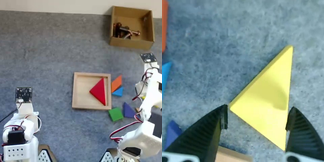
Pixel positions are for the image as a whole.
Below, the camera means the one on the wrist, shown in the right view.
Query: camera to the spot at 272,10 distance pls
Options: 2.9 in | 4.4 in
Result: 4.4 in
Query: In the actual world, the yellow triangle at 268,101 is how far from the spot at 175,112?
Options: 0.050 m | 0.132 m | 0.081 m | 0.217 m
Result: 0.081 m
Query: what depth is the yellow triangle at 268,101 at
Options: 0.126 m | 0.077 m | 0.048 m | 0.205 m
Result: 0.126 m
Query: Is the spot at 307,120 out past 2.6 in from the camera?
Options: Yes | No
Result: Yes
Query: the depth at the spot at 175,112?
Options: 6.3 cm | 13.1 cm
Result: 13.1 cm
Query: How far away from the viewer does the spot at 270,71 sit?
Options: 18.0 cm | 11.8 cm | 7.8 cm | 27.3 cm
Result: 11.8 cm
